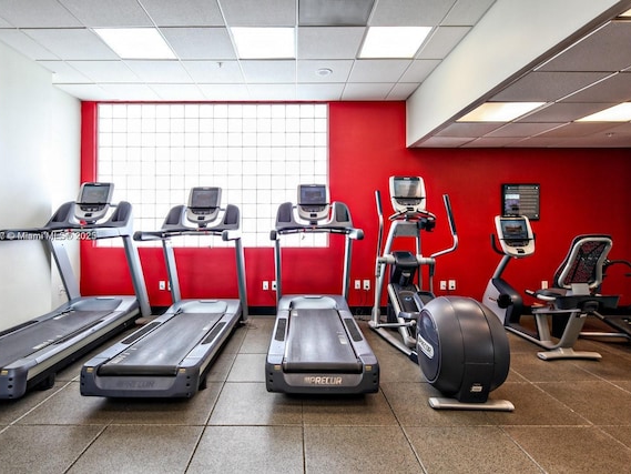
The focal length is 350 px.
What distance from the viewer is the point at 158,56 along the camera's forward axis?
390 centimetres

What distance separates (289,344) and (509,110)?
10.9 feet

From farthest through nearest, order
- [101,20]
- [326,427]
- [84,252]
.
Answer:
[84,252] → [101,20] → [326,427]

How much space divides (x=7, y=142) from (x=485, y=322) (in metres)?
5.01

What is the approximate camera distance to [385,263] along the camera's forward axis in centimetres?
414

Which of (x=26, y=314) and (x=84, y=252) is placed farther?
(x=84, y=252)

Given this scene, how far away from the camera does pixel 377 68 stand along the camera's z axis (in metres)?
4.16

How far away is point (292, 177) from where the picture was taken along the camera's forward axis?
535 centimetres

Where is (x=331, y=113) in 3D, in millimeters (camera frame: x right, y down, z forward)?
(231, -1863, 5243)

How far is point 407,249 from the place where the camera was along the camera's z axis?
17.0 feet

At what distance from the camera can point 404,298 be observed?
418cm

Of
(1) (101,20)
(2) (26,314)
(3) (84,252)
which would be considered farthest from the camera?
(3) (84,252)

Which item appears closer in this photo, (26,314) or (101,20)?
(101,20)

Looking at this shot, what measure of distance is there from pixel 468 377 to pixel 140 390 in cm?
232

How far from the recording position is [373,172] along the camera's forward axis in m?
5.23

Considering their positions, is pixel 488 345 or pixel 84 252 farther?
pixel 84 252

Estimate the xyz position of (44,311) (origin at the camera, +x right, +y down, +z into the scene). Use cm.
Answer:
(-339, 93, 427)

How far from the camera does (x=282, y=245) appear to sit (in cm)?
518

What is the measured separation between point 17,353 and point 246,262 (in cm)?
280

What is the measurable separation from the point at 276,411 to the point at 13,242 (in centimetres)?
359

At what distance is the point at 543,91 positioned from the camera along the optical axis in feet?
10.5

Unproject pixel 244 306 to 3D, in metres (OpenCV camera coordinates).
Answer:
(-0.94, 0.92, 4.55)

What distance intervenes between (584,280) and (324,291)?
312 cm
